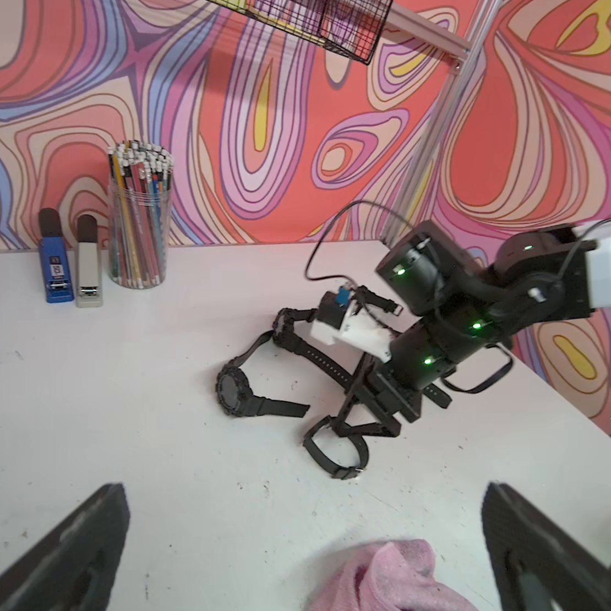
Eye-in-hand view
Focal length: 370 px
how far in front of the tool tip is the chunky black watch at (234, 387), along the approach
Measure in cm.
The chunky black watch at (234, 387): 28.2 cm.
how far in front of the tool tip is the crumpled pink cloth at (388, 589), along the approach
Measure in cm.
The crumpled pink cloth at (388, 589): 10.2 cm.
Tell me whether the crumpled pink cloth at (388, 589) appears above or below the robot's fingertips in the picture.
In the picture, the crumpled pink cloth at (388, 589) is below the robot's fingertips.
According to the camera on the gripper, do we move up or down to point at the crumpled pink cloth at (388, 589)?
Go down.
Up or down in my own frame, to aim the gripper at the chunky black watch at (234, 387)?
In the gripper's own frame, the vertical direction toward the chunky black watch at (234, 387) is down.
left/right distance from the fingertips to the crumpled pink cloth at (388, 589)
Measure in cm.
For the crumpled pink cloth at (388, 589): 6.9 cm to the right.
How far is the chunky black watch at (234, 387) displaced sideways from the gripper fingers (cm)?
Around 7.9 cm to the left.
